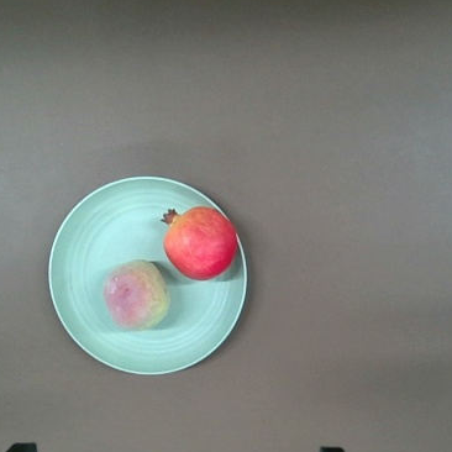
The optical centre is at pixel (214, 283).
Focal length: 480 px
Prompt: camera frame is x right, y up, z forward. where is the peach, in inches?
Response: (-3.2, -0.5, 19.9)

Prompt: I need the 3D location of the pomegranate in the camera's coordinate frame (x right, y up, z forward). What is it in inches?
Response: (-0.5, 1.6, 19.1)

